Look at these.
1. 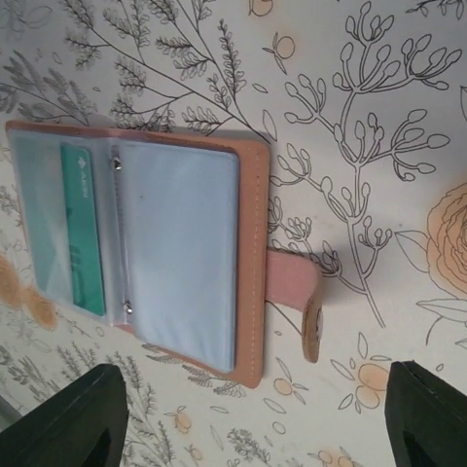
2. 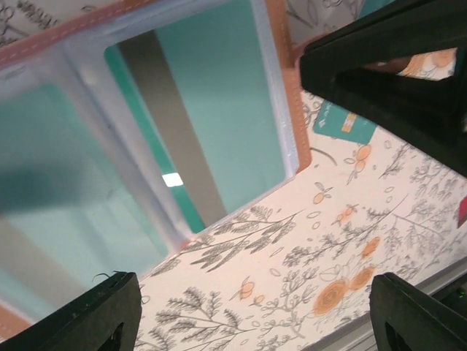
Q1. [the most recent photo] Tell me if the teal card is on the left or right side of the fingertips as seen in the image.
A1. right

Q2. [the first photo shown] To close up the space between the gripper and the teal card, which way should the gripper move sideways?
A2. left

